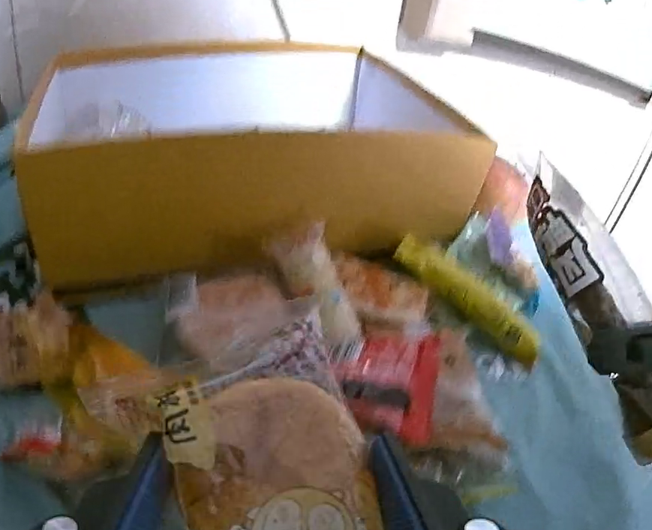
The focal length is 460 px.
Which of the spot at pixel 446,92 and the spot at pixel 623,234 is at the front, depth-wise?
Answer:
the spot at pixel 446,92
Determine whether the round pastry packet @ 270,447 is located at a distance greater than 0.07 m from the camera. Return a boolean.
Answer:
true
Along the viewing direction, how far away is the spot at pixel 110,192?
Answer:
0.240 m
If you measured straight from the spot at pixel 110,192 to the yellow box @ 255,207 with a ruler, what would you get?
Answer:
0.090 m
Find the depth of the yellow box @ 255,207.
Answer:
0.286 m
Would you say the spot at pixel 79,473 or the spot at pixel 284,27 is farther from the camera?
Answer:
the spot at pixel 284,27
